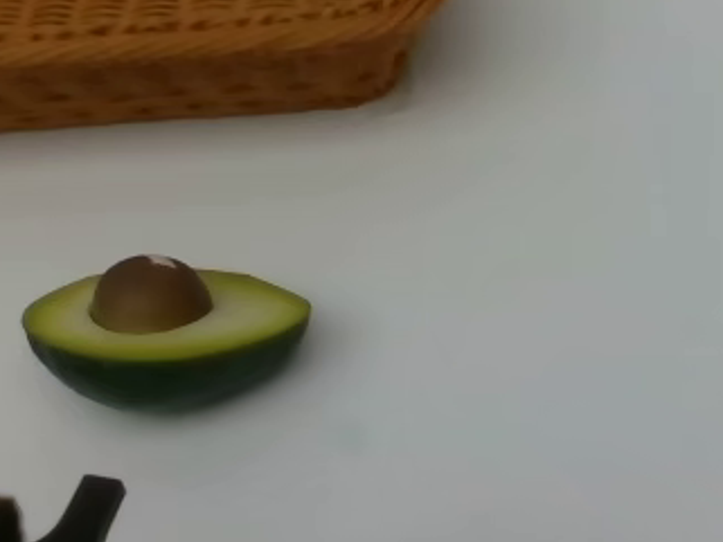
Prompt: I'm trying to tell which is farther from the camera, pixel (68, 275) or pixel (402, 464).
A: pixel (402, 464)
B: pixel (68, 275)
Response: B

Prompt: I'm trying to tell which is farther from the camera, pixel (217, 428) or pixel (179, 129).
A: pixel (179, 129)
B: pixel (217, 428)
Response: A

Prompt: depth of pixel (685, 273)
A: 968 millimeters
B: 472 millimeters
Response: B

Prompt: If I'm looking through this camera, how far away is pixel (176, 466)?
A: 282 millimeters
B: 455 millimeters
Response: B

